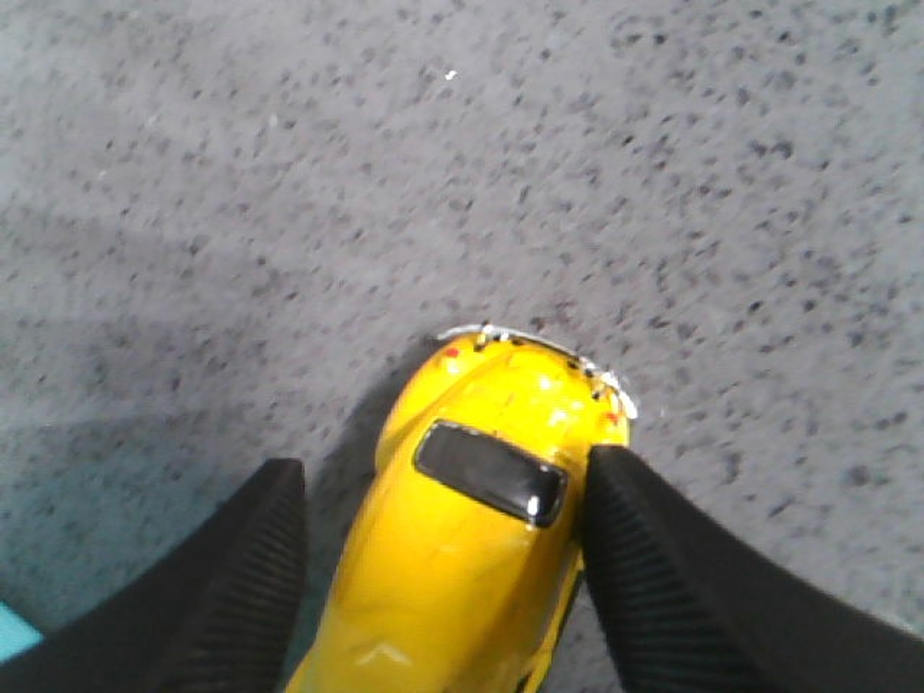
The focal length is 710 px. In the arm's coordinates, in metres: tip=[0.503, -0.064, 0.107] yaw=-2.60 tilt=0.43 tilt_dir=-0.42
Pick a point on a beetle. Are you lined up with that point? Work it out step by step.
Beetle: at (475, 565)
Going straight down, the gripper lands at: (459, 520)
Offset right in the picture ~ 0.005 m
Offset up in the picture ~ -0.004 m
Picture right, in the arm's axes = (cos(yaw), sin(yaw)) = (cos(-2.60), sin(-2.60)) = (-0.857, -0.516)
Picture up, in the arm's axes = (-sin(yaw), cos(yaw)) = (0.516, -0.857)
Move = offset right * picture right + offset up * picture up = 0.005 * (-0.857, -0.516) + (-0.004) * (0.516, -0.857) = (-0.006, 0.001) m
Target = tip + move = (0.503, -0.064) + (-0.006, 0.001) = (0.497, -0.063) m
Length of the move = sqrt((-0.006)**2 + 0.001**2) = 0.006 m
Lined up (within 0.02 m)? 0.006 < 0.02, so yes
